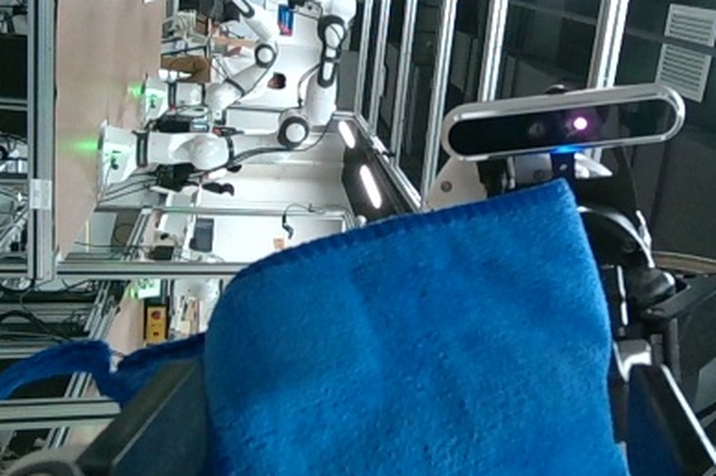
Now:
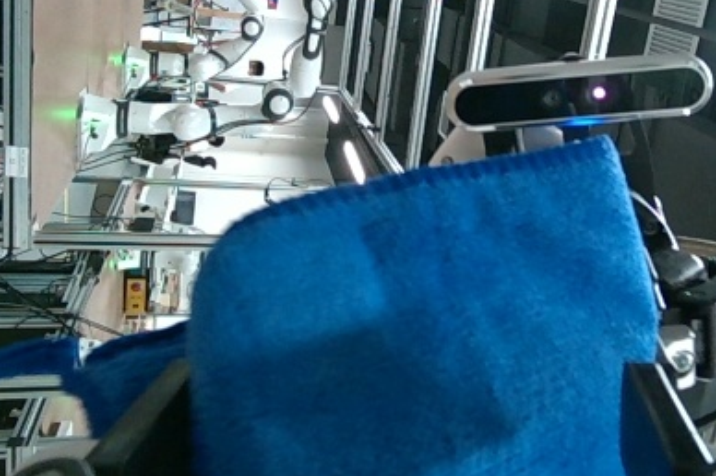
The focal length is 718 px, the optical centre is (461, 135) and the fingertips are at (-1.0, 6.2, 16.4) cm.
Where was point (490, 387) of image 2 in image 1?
[462, 402]
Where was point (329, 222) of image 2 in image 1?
[323, 267]
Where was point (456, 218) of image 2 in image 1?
[430, 259]
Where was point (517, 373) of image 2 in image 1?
[485, 389]
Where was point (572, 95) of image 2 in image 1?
[556, 126]
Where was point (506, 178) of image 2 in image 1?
[473, 222]
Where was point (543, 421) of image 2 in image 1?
[507, 429]
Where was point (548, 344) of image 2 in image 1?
[513, 362]
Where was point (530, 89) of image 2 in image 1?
[517, 121]
